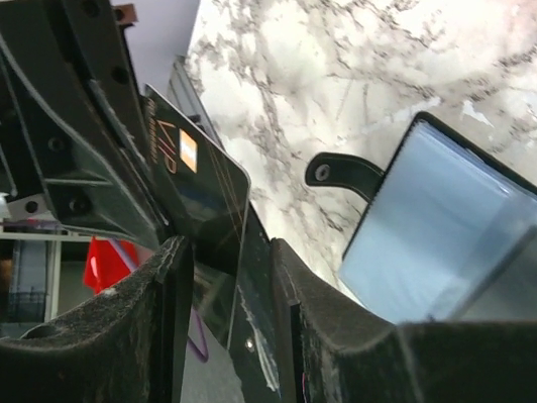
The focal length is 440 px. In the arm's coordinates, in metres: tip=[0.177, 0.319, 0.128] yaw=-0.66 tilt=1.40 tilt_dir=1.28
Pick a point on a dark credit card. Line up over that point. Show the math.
Dark credit card: pixel (211, 183)
Spot straight below the gripper: (449, 260)
Gap right in the image ≈ 0.027 m, ignoring height (the point only appears left of the landing spot because of the viewpoint)
Gap up in the image ≈ 0.012 m
Image right, in the arm's axes = (cos(yaw), sin(yaw)) = (cos(-0.66), sin(-0.66)) = (0.790, -0.613)
Image up, in the arm's axes = (-sin(yaw), cos(yaw)) = (0.613, 0.790)
Move = gap right * image right + gap up * image up = 0.027 * (0.790, -0.613) + 0.012 * (0.613, 0.790) = (0.029, -0.007) m
New position = tip + move = (0.177, 0.319) + (0.029, -0.007) = (0.206, 0.312) m
Length of the move = sqrt(0.029^2 + (-0.007)^2) = 0.030 m
Already lined up (within 0.02 m)? 0.030 >= 0.02, so no
